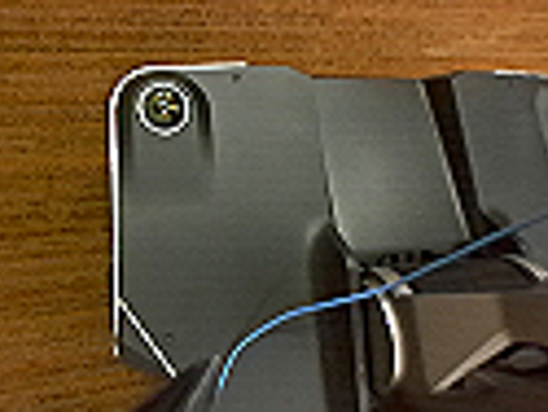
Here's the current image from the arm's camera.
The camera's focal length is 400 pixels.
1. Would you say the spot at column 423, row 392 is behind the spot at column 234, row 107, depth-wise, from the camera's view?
No.
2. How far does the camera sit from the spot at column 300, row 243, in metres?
0.420 m.
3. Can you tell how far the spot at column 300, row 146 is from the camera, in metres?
0.446 m.
